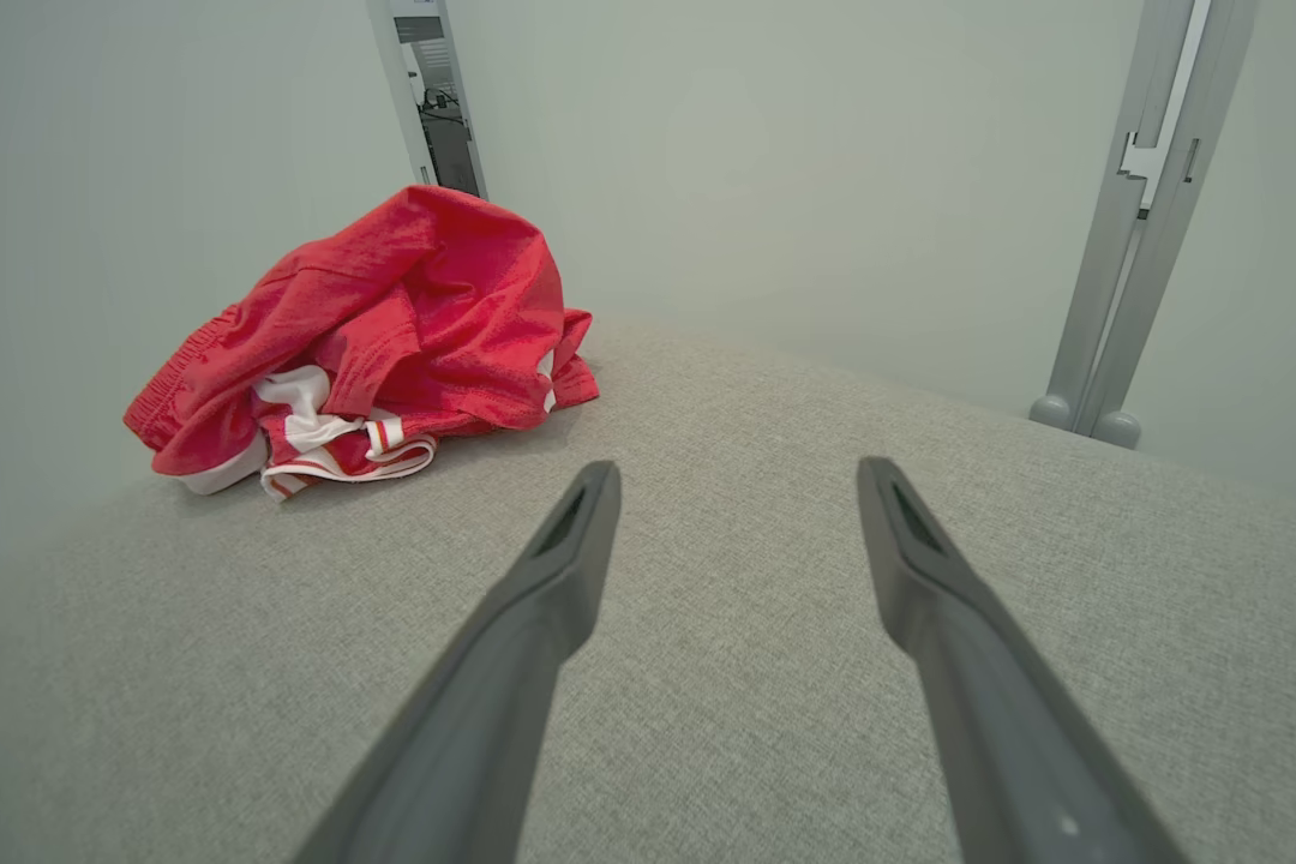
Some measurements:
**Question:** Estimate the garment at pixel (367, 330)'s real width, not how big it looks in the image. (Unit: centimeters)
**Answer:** 13.4 cm

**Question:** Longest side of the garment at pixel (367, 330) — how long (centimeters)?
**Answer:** 24.1 cm

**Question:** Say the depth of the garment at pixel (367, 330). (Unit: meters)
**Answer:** 0.315 m

